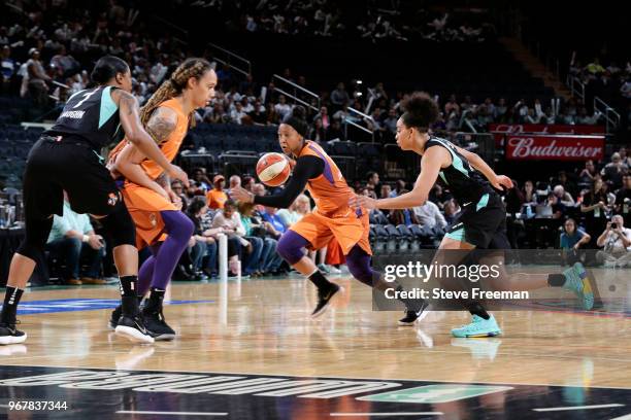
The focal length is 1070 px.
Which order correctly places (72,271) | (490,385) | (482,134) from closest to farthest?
(490,385) < (72,271) < (482,134)

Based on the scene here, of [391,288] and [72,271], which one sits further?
[72,271]

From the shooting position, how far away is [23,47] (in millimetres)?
20375

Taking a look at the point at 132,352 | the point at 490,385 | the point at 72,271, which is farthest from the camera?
the point at 72,271

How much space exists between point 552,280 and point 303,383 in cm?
379

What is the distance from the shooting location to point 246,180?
16.4 metres

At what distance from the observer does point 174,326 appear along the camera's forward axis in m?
7.90

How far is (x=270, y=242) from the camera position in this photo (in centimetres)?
1642

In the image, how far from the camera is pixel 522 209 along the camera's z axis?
864 inches

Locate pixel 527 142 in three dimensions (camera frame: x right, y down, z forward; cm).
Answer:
(485, -155, 2462)

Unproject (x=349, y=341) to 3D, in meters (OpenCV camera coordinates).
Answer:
(0.21, 0.84, 6.88)

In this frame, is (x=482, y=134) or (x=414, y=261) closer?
(x=414, y=261)

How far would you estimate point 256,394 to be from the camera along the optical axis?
4492 mm

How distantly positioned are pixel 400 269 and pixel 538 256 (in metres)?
10.5

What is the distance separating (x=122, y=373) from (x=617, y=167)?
1936cm

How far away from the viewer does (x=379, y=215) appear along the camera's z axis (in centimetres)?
1994

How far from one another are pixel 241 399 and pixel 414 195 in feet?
9.24

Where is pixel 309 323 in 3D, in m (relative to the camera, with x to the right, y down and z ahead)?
(-0.04, 0.86, 8.16)

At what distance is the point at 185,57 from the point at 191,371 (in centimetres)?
1958

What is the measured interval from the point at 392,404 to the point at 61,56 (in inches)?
672

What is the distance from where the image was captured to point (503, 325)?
8070 millimetres

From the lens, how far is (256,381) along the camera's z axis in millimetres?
4918

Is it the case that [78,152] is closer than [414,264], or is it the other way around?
[78,152]
